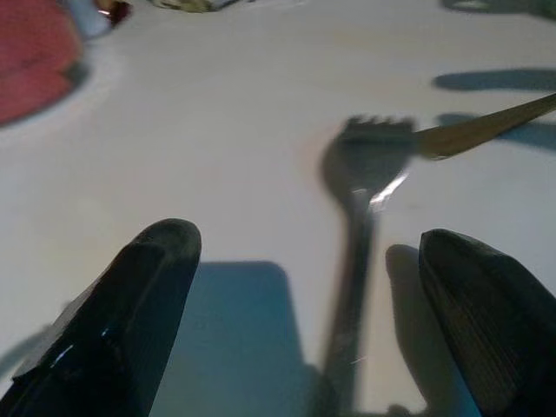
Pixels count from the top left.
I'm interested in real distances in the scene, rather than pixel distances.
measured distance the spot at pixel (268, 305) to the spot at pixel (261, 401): 27 mm
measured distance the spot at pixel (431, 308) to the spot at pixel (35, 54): 246 mm
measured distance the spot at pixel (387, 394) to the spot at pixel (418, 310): 25 mm
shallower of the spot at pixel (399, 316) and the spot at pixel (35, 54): the spot at pixel (399, 316)
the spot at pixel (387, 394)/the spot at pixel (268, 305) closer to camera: the spot at pixel (387, 394)
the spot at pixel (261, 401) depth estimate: 89 mm
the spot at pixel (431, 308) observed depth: 93 mm
